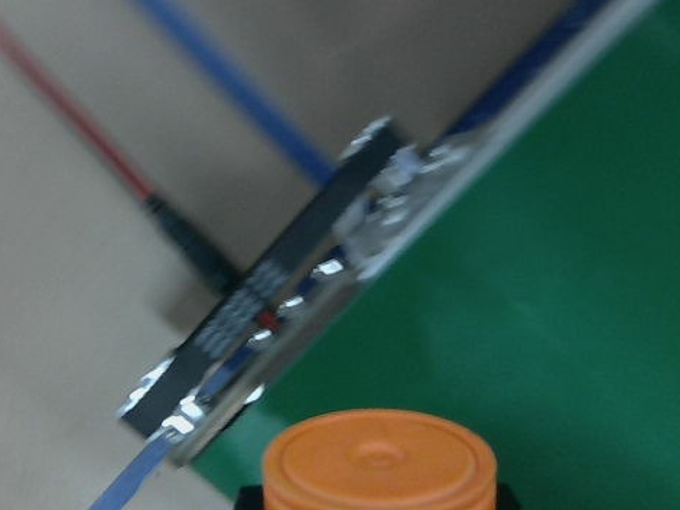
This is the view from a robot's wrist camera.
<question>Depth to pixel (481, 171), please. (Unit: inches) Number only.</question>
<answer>7.5</answer>
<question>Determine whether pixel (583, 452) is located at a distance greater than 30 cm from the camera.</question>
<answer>No</answer>
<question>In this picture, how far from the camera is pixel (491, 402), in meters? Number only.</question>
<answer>0.201</answer>
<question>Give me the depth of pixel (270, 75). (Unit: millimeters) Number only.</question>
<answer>253</answer>
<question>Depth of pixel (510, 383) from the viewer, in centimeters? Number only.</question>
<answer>20.1</answer>
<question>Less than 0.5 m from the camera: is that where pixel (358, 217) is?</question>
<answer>Yes</answer>
